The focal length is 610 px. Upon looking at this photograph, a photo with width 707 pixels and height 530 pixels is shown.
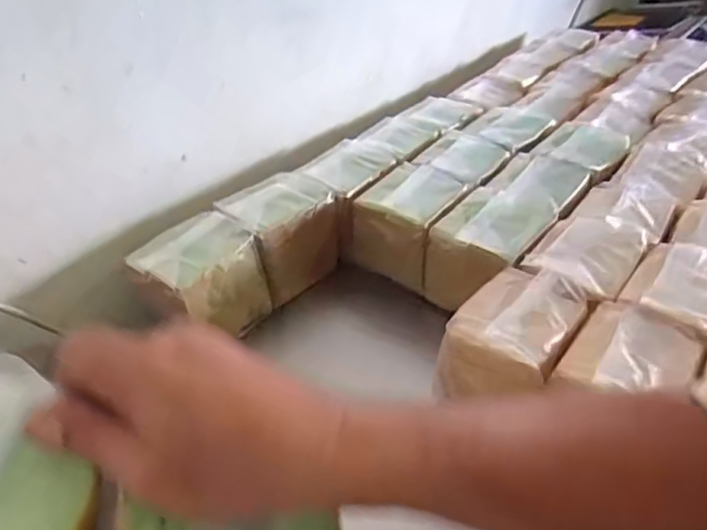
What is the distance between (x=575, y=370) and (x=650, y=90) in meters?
0.74

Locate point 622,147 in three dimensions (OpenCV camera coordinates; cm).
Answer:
(39.1, -17.2, 91.5)

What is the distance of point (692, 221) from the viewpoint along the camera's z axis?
74.4 centimetres

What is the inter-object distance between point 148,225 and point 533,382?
1.627 feet

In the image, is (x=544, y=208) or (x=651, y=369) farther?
(x=544, y=208)

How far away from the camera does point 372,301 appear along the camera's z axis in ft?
2.62

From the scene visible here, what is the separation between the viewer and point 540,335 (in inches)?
24.16

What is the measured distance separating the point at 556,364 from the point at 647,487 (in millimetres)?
323

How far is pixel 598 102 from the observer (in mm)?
1066

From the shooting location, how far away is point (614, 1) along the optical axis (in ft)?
6.25

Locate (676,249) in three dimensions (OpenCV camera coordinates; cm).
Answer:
(35.2, -1.7, 68.9)

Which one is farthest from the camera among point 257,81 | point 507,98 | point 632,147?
point 257,81

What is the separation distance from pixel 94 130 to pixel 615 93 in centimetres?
86.2

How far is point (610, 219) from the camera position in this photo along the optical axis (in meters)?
0.74

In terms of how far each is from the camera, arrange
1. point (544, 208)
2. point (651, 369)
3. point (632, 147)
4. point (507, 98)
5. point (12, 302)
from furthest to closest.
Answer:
point (507, 98)
point (632, 147)
point (544, 208)
point (12, 302)
point (651, 369)

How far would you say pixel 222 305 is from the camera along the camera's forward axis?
70.9 cm

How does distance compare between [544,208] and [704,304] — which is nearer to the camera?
[704,304]

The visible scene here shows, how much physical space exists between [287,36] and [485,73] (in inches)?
19.86

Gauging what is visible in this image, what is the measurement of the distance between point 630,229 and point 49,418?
654 mm

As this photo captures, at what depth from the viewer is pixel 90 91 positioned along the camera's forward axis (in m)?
0.65

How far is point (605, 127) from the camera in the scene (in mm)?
946

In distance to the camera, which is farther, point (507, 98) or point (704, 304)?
point (507, 98)

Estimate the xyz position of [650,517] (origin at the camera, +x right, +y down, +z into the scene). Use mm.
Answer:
(118, 101, 250)
